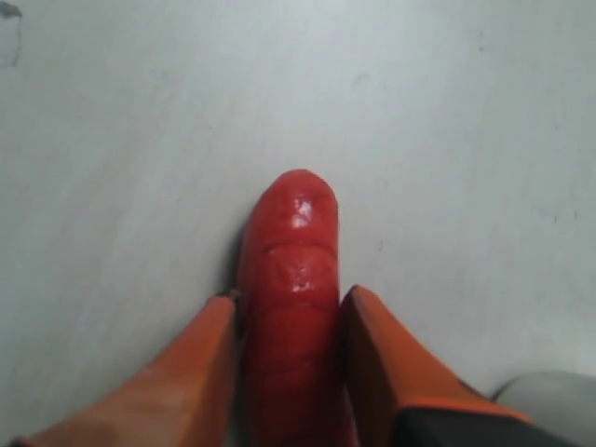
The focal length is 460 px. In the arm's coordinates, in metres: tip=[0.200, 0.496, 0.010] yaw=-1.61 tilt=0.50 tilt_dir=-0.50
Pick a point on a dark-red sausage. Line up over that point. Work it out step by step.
Dark-red sausage: at (288, 279)
Going straight down, the gripper lands at: (294, 324)
Gap right in the picture ≈ -0.006 m
Gap up in the picture ≈ 0.013 m
Picture right, in the arm's axes = (cos(yaw), sin(yaw)) = (cos(-1.61), sin(-1.61)) = (-0.039, -0.999)
Picture up, in the arm's axes = (-sin(yaw), cos(yaw)) = (0.999, -0.039)
Move = gap right × picture right + gap up × picture up = -0.006 × (-0.039, -0.999) + 0.013 × (0.999, -0.039) = (0.013, 0.005) m
New position = tip + move = (0.200, 0.496) + (0.013, 0.005) = (0.213, 0.501) m
Distance to move = √(0.013² + 0.005²) = 0.014 m
Lined up to begin with (within 0.02 m)? 0.014 < 0.02, so yes
